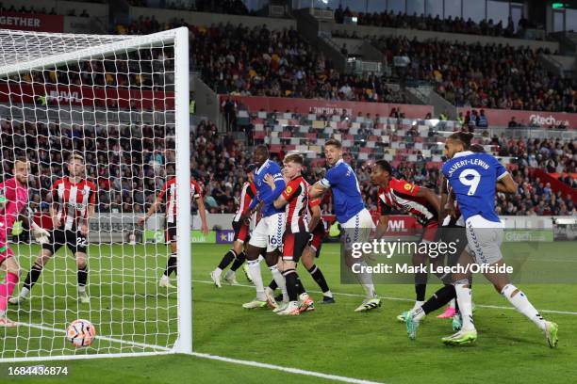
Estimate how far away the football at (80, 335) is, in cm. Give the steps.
Endpoints: (65, 333), (95, 333)
Physical span ≈ 28.1 cm
Span in pixels = 95 − 65 = 30 px
Focal length ≈ 850 px
Depth = focal length × physical span / span in pixels = 850 × 28.1 / 30 = 796.2 cm
